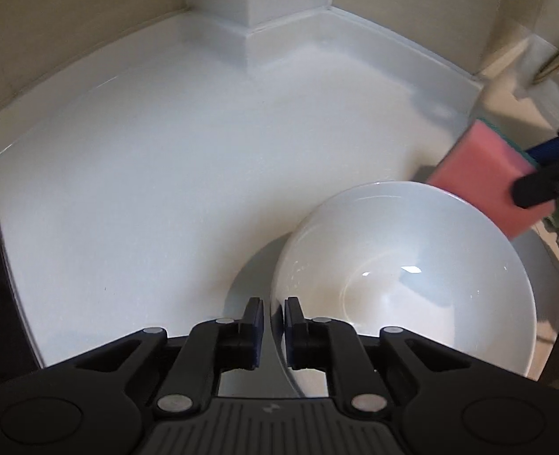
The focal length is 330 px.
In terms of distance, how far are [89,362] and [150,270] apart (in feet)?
0.603

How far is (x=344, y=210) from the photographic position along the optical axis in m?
0.185

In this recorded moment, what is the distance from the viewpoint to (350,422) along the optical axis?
55mm

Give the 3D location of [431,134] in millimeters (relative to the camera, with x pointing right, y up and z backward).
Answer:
(171, 106, -340)

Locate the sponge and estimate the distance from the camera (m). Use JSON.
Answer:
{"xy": [482, 180], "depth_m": 0.172}

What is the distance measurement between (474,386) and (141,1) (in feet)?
1.701

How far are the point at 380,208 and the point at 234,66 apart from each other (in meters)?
0.318

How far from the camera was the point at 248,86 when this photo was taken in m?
0.378

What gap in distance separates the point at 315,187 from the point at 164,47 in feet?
1.113

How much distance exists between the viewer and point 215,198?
0.286 m

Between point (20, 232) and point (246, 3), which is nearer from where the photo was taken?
point (20, 232)

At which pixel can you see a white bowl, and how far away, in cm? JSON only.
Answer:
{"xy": [402, 277], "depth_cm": 19.8}

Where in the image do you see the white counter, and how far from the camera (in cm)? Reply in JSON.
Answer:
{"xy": [163, 162], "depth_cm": 31.1}

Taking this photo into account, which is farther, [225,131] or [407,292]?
[225,131]

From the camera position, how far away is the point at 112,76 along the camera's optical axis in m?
0.403

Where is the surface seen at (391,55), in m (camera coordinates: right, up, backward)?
(0.147, 0.226, -0.380)

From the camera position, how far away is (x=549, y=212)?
15.0 cm

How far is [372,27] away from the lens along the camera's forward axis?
1.241 feet

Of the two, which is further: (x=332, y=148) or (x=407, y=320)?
(x=332, y=148)

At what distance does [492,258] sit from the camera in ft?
0.529
